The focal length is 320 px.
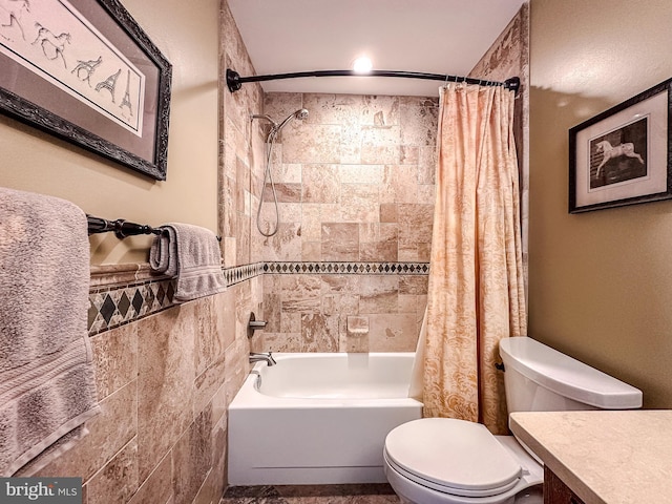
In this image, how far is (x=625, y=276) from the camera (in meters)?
1.08

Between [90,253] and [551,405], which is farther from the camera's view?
[551,405]

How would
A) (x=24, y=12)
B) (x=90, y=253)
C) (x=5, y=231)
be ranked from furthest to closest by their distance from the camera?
(x=90, y=253), (x=24, y=12), (x=5, y=231)

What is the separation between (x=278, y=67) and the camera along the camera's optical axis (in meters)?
2.24

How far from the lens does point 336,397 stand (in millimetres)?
2398

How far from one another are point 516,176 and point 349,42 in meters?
1.25

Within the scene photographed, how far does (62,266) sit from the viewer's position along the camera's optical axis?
0.52m

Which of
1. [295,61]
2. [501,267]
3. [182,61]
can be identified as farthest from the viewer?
[295,61]

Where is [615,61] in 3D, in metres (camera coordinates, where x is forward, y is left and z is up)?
(1.11, -0.98, 0.67)

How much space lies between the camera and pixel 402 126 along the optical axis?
248 cm

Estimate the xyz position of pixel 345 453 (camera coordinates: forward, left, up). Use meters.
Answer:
(1.67, -0.05, -1.05)

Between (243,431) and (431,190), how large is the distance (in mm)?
2046

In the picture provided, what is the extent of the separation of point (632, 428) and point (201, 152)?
164 centimetres

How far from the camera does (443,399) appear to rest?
162 cm

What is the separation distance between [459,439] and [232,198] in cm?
157

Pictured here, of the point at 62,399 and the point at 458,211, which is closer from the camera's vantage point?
the point at 62,399

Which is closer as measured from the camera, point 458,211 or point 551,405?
point 551,405

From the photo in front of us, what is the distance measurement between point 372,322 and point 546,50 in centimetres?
194

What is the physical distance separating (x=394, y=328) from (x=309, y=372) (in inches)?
29.2

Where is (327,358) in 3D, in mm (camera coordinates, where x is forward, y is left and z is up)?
(2457, 69, -823)

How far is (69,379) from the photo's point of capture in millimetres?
513

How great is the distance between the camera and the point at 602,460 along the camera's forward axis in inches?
24.0

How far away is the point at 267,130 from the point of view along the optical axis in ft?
8.18
